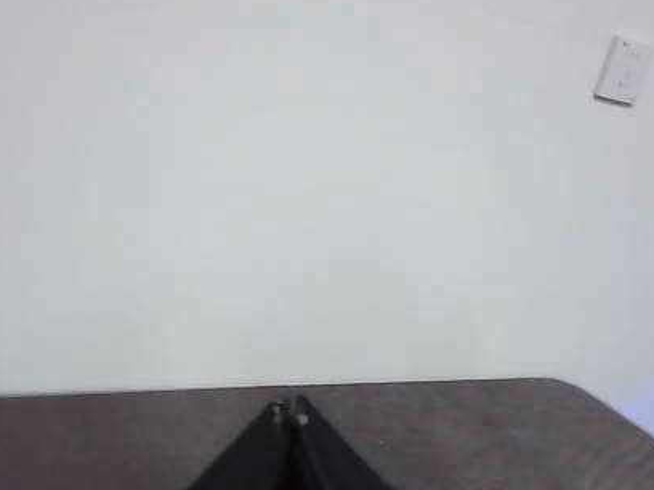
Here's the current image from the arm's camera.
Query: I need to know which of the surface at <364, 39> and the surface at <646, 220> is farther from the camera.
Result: surface at <646, 220>
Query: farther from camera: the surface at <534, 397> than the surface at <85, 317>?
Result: Yes
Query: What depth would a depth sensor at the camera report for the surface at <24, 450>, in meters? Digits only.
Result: 0.707
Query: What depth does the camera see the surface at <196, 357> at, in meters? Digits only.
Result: 0.886
